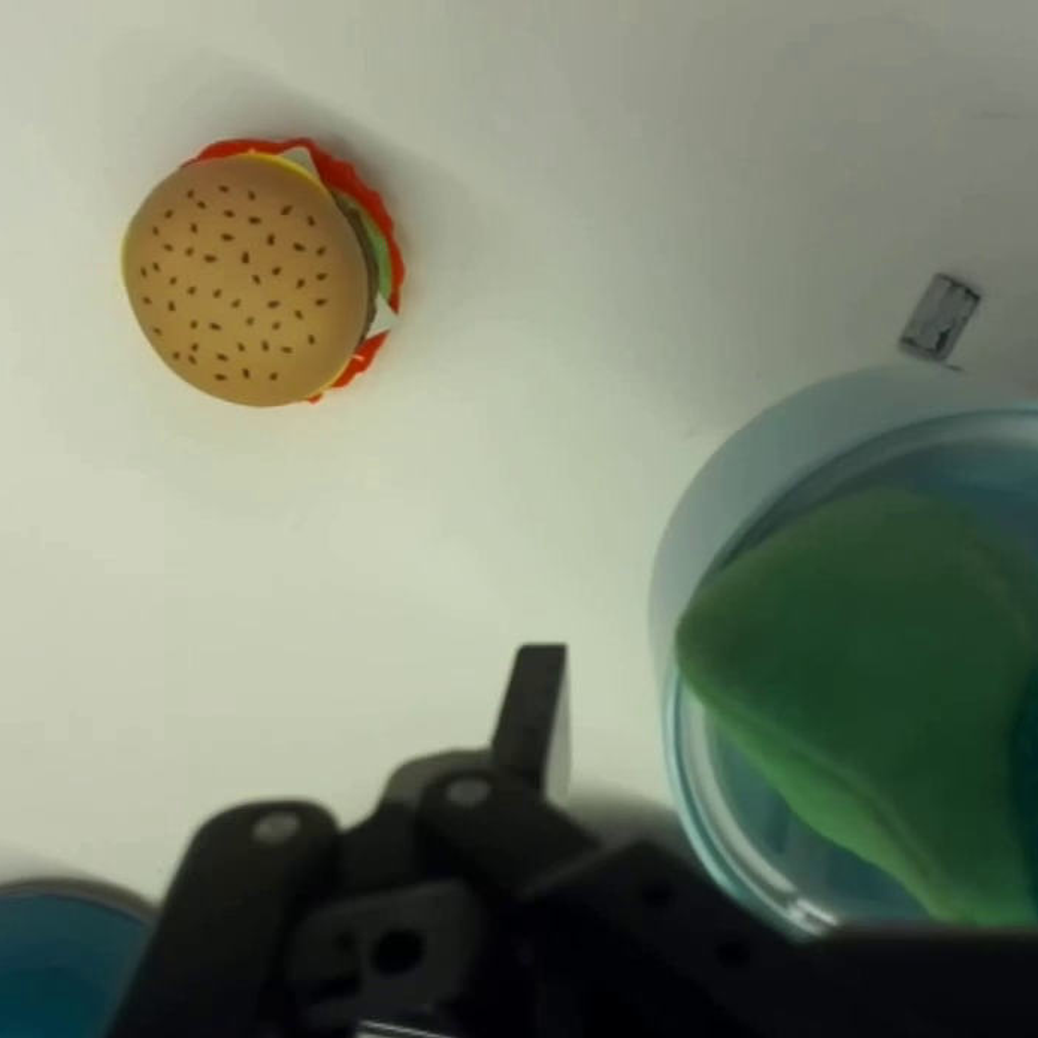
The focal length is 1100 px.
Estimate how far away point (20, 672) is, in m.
0.383
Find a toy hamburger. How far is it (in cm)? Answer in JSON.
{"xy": [260, 241], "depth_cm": 29.1}
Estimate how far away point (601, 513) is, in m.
0.380
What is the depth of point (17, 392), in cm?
35.4
